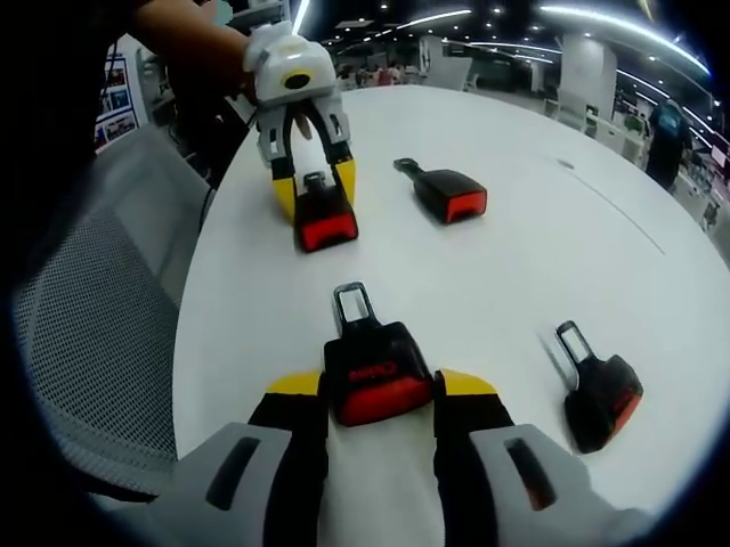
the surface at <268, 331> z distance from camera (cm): 16.8
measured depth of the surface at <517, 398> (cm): 11.5
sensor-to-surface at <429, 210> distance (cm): 25.1
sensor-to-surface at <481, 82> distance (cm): 385.9
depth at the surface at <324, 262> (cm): 21.2
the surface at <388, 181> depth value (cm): 30.4
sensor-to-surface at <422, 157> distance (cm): 35.5
